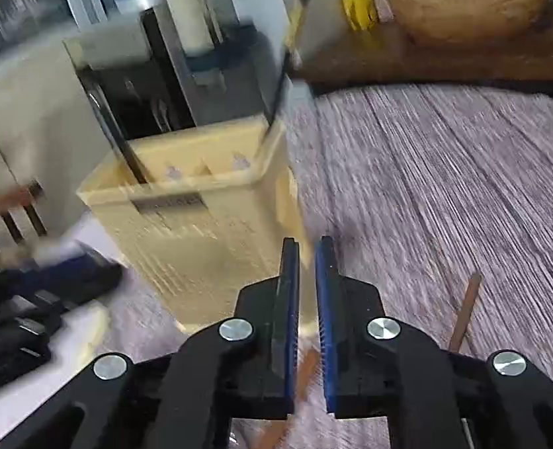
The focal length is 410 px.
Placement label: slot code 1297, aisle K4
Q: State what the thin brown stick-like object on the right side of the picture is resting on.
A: It is resting on a grey surface with a wood-grain look.
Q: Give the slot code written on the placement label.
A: The slot code is 1297.
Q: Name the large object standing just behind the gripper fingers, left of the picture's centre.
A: It is a cream-coloured container with an open top.
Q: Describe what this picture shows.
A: A black two-fingered gripper is in front of a cream container holding long thin items, with brown stick-like objects lying on a grey wood-grain surface.
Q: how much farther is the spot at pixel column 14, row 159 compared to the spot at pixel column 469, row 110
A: ~40 centimeters.
